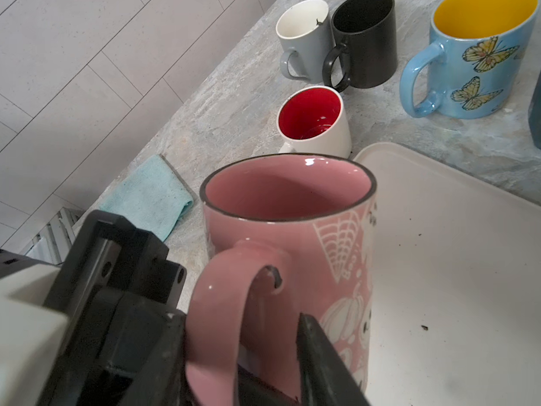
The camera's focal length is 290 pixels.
The along-axis distance from the fingertips to the pink mug near <320, 260> works out to 1.6 centimetres.
Ignoring sideways offset, the pale pink tray near <539, 309> is ahead of the fingertips along the gripper's pointing direction by 10.6 centimetres.
To line the gripper up with the blue-green cloth near <152, 199>, it needs to move 15.5 centimetres to the left.
To face the pink mug near <320, 260> head-on, the arm should shift in its camera frame up.
With the gripper as reference, the pale pink tray near <539, 309> sits to the right.
Relative to my fingers, the pink mug near <320, 260> is on my right.
Ignoring sideways offset, the blue-green cloth near <152, 199> is ahead of the fingertips along the gripper's pointing direction by 37.6 centimetres.
